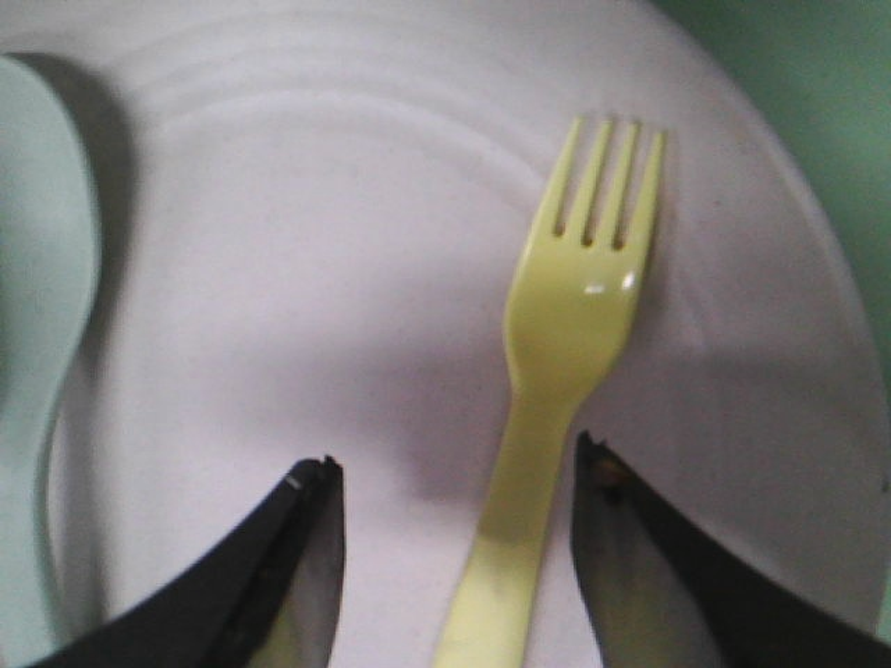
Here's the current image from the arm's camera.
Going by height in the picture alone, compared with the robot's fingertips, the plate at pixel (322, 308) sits higher.
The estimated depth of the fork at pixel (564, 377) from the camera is 14cm.
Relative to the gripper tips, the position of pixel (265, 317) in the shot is higher.
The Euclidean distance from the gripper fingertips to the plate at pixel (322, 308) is 6cm.
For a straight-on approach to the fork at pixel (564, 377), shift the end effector 2cm right and 1cm up.
